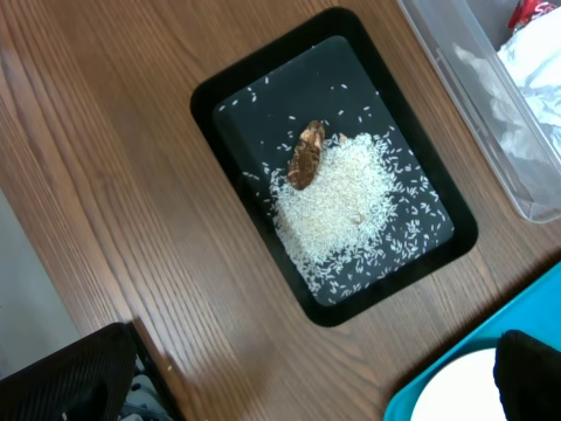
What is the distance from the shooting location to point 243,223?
0.416m

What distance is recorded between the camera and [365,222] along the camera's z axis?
1.295 feet

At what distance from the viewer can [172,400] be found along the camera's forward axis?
0.429 meters

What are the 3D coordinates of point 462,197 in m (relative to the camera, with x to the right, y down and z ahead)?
(0.189, -0.014, 0.377)

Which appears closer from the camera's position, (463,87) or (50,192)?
(463,87)

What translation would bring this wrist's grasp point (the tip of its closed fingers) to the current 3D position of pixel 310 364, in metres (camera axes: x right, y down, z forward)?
(0.025, 0.132, 0.313)

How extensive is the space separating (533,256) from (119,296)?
450 millimetres

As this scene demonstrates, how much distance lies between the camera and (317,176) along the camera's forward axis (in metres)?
0.400

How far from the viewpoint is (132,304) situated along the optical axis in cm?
43.3

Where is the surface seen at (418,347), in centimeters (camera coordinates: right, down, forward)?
(14.8, 14.7, 39.3)

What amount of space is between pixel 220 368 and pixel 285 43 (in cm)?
35.4

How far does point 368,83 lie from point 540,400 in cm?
36.6

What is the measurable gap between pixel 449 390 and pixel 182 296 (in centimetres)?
30.2

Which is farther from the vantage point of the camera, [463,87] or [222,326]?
[222,326]

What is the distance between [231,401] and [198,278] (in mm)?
140

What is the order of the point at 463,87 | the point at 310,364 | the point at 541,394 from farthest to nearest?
the point at 310,364
the point at 463,87
the point at 541,394

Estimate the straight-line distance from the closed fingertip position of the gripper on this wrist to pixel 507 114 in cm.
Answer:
31.1

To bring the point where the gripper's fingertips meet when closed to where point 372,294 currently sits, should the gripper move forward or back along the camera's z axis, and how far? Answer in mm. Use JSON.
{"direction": "forward", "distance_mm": 301}

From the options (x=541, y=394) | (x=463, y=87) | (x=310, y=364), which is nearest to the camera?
(x=541, y=394)

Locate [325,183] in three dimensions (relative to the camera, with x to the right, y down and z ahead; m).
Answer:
(0.048, -0.029, 0.399)

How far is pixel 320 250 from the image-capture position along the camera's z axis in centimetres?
40.1

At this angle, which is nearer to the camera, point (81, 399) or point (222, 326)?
point (81, 399)

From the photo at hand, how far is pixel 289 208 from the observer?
1.329 feet

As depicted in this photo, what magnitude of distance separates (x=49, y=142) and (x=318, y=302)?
0.346 meters

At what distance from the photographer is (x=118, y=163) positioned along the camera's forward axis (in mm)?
434

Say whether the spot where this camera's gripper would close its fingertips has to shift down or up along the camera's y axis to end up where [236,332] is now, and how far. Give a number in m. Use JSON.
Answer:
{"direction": "down", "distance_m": 0.099}

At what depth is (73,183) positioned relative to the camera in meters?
0.441
